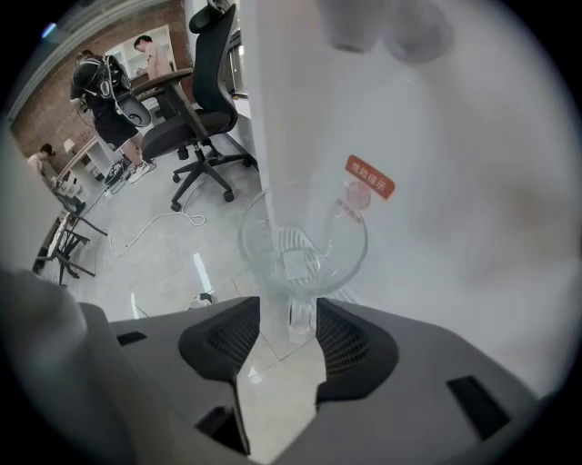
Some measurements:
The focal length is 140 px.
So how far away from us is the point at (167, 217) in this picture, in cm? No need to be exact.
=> Estimated at 77 centimetres.
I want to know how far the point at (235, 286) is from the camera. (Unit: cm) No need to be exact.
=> Looks like 59 centimetres.
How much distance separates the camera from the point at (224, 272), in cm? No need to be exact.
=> 62 centimetres.
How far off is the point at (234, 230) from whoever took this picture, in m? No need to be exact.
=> Estimated at 0.74 metres.
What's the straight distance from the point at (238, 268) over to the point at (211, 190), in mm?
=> They're about 623 millimetres apart.
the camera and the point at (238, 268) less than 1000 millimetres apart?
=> yes
